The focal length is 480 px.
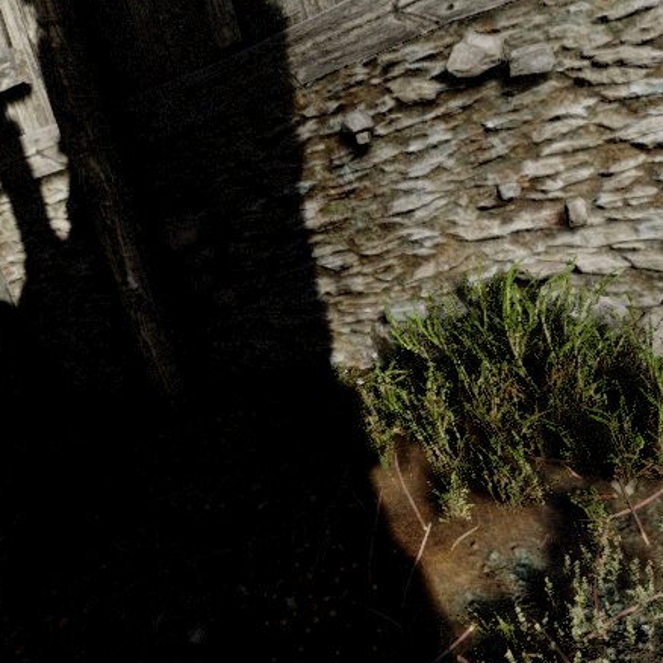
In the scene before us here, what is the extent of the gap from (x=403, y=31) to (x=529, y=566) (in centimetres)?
328

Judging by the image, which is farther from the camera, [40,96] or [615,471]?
[40,96]

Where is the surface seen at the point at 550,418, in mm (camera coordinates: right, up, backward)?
(1240, -474, -2960)

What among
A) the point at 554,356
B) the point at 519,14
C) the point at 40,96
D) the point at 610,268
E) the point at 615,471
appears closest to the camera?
the point at 615,471

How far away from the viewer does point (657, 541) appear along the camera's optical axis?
2.39 metres

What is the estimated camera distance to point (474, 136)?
3.42m

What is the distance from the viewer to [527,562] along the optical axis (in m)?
2.45

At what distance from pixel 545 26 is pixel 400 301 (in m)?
2.14

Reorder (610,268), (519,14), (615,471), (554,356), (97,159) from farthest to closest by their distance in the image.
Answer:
(97,159) → (610,268) → (519,14) → (554,356) → (615,471)

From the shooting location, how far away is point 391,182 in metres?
3.70

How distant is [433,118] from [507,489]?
2.48 metres

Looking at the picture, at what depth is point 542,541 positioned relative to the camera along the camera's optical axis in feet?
8.28

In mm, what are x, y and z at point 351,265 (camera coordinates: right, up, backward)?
(161, 570, -4021)

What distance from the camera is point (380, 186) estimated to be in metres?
3.73

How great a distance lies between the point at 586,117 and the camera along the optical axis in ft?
10.5

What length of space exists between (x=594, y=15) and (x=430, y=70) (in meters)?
1.00

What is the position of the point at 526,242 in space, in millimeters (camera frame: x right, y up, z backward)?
(1399, 666, -3592)

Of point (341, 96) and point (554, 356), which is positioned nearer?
point (554, 356)

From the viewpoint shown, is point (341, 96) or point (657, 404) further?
point (341, 96)

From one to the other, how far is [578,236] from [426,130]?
130 cm

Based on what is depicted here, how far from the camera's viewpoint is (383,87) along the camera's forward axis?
3423mm

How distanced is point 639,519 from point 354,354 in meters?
2.29

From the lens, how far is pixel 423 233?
12.4 feet
